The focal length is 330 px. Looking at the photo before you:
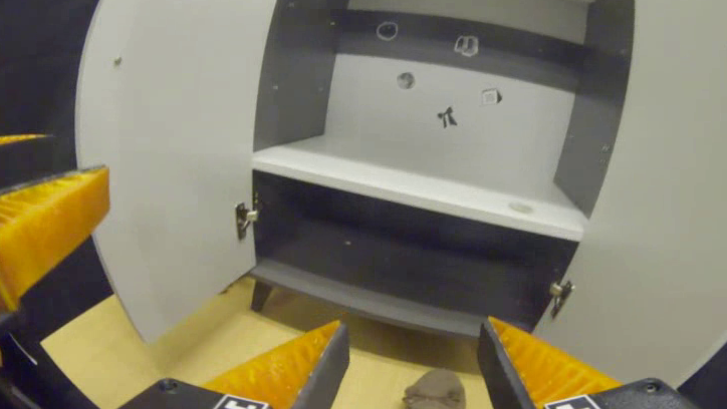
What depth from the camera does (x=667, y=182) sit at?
173mm

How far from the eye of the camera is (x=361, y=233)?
65.1 cm

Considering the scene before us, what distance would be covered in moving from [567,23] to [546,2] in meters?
0.066

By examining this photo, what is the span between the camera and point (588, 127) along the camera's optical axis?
15.86 inches

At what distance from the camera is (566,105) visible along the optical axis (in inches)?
19.67

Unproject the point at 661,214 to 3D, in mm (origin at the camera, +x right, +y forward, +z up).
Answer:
(239, 177, -10)

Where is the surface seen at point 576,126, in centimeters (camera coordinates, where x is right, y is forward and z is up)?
(37.3, 46.3, 15.9)

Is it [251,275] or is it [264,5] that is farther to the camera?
[251,275]

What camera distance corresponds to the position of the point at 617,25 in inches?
11.13

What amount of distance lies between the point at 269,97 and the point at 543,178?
52.7 centimetres

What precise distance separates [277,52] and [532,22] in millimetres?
479

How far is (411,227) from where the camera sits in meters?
0.661

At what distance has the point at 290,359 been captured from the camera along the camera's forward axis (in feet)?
0.364

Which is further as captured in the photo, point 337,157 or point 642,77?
point 337,157

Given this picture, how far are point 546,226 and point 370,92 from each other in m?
0.463

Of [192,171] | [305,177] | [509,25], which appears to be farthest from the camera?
[509,25]

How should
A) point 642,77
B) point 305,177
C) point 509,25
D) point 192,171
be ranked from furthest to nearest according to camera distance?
point 509,25 → point 305,177 → point 192,171 → point 642,77

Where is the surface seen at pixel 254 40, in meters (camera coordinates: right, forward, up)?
(-0.151, 0.354, 0.240)

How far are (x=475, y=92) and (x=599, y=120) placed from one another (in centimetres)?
26.0

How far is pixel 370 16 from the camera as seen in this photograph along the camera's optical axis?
57.1 cm

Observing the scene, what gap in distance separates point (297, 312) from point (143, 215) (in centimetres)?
36.1

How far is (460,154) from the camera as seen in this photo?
2.004 ft

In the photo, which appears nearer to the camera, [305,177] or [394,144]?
[305,177]
